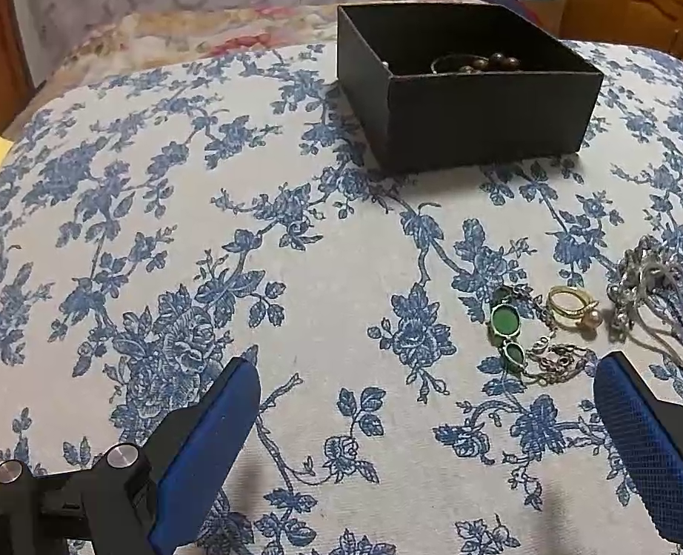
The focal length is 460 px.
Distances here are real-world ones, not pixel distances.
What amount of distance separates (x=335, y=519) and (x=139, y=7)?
218.1 centimetres

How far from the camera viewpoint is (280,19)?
1.169m

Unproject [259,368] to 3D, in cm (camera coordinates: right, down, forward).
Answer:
(-3.1, 3.3, 16.4)

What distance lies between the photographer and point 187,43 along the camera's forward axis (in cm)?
108.5

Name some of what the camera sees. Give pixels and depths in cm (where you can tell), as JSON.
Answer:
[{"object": "bed", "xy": [281, 250], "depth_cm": 20.1}, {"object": "gold ring", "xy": [572, 307]}]

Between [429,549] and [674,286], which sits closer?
[429,549]

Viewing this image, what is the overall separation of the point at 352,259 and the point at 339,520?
108 millimetres

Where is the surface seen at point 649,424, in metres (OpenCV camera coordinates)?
(0.061, 0.032, 0.074)

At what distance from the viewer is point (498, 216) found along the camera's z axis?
212 mm

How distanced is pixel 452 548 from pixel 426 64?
0.307 m

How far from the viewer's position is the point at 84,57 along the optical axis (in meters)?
0.996

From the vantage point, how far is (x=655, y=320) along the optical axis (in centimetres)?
16.5

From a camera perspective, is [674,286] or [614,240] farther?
[614,240]

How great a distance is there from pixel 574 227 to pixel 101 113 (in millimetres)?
331

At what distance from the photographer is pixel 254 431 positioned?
0.148 metres

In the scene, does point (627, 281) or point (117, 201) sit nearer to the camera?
point (627, 281)

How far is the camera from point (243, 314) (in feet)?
0.588

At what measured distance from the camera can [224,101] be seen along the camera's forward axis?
11.54 inches
